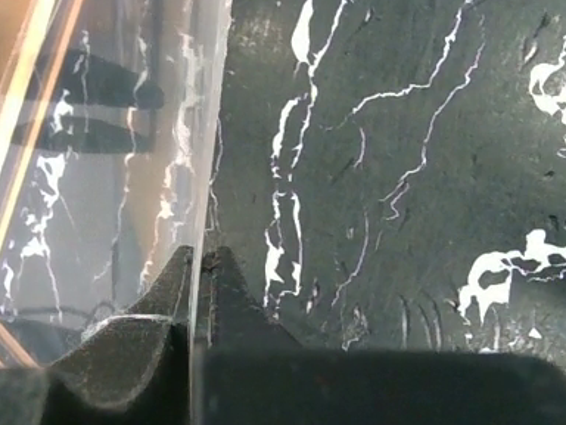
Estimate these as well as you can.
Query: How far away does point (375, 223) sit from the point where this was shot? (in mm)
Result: 260 mm
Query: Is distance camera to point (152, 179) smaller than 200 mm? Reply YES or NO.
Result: NO
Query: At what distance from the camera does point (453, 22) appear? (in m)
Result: 0.239 m
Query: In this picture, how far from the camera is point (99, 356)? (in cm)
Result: 8.1 cm
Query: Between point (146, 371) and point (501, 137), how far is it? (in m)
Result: 0.189 m
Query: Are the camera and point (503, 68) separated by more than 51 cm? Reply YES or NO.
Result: NO
